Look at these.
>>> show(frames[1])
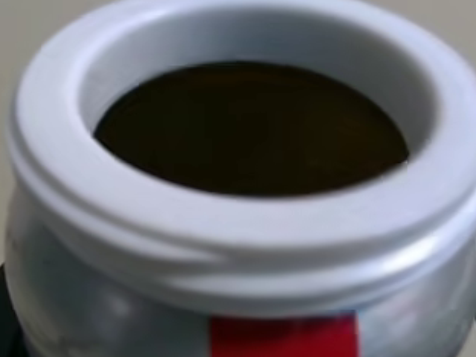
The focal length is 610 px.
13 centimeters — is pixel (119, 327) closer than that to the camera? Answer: yes
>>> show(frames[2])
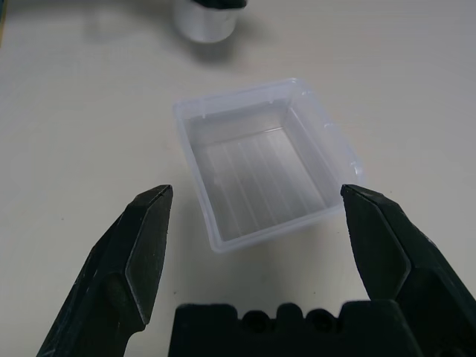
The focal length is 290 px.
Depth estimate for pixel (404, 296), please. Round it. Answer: 8 centimeters
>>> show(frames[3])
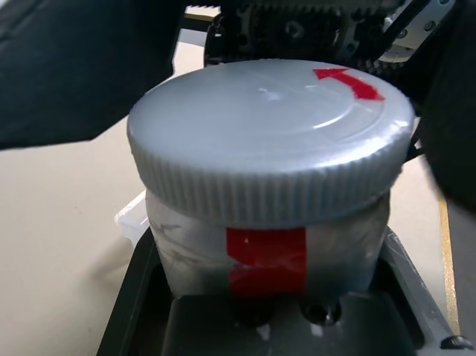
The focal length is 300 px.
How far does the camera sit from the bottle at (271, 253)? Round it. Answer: 6 centimeters
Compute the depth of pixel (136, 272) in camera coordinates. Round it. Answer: 8 centimeters
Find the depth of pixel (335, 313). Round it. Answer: 6 centimeters
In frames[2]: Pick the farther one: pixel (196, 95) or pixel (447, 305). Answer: pixel (196, 95)
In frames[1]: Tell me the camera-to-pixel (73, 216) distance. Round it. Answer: 6 centimeters
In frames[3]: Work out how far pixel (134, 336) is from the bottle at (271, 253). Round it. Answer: 4 centimeters
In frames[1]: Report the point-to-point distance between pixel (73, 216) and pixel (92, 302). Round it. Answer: 1 centimeter
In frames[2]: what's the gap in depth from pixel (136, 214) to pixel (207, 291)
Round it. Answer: 9 centimeters
